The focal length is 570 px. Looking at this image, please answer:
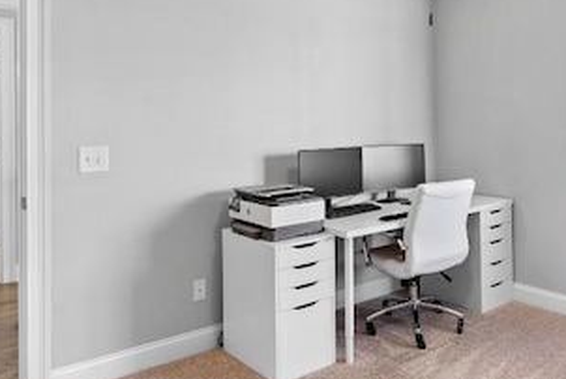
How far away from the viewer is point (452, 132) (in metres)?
4.21

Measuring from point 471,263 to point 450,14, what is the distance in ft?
6.13

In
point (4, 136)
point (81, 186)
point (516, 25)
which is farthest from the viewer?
point (4, 136)

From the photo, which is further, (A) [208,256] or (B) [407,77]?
(B) [407,77]

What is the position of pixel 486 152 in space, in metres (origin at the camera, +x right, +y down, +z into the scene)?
(1.47, -0.26, 3.95)

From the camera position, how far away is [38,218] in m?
2.98

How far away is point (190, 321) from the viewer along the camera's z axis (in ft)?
11.2

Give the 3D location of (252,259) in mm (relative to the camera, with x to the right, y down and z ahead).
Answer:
(-132, 347, 3100)

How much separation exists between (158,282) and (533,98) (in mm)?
2540

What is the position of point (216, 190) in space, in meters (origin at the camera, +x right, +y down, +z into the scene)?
(-0.35, -0.01, 3.41)

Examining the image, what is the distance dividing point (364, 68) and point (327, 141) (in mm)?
601

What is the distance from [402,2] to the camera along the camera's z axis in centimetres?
406

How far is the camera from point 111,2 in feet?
9.85

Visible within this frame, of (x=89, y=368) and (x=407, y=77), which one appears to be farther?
(x=407, y=77)

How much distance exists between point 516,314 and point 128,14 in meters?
2.91

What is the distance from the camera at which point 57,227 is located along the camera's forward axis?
9.89 ft

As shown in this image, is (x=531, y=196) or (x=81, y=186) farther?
(x=531, y=196)

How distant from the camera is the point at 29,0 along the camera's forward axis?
2866 millimetres

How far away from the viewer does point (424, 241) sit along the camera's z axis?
3173 millimetres

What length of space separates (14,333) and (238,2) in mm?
2448

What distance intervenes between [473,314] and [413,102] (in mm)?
1590

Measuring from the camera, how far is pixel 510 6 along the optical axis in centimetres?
362

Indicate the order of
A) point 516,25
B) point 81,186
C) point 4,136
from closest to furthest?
point 81,186 → point 516,25 → point 4,136
